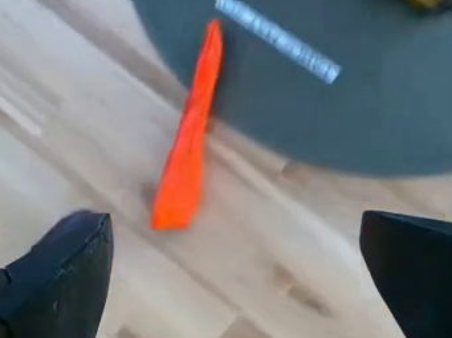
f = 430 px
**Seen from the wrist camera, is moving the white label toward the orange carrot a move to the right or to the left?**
left

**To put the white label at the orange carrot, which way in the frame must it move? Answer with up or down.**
down

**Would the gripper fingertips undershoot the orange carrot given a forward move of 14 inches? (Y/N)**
N

